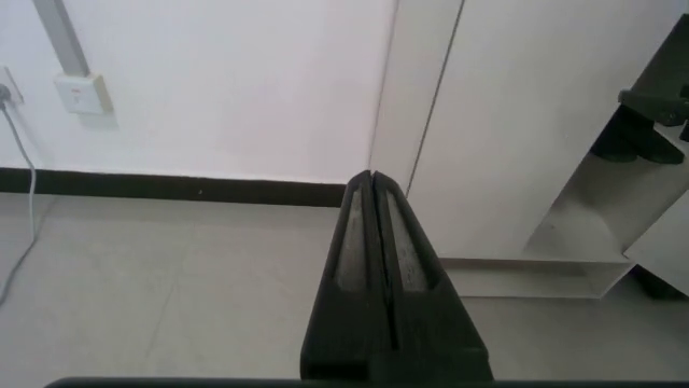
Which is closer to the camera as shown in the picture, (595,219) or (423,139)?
(423,139)

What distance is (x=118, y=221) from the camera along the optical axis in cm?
53.5

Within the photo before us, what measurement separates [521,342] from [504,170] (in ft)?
0.93

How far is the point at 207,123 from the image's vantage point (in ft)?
1.64

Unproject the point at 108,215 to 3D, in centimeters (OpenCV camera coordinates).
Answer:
(-36.7, 2.6, 54.1)

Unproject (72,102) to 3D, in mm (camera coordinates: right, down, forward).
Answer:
(-352, -125, 449)

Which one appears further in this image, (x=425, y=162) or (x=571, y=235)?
(x=571, y=235)

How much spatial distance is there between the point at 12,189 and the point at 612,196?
90.9 cm

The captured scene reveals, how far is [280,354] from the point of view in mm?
432

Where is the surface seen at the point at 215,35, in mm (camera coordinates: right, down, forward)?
(-157, -204, 431)

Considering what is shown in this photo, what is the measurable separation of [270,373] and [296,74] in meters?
0.39

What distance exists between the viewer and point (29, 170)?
1.695 ft

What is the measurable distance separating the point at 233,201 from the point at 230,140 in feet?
0.36

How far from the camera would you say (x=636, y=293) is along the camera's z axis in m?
0.57

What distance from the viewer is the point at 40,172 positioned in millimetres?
521

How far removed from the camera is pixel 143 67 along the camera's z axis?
1.466ft

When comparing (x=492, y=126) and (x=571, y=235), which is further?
(x=571, y=235)

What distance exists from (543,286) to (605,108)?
0.33 meters

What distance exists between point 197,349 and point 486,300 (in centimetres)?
41.8

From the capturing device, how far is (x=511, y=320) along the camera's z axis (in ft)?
1.68

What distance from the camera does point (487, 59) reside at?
280 millimetres
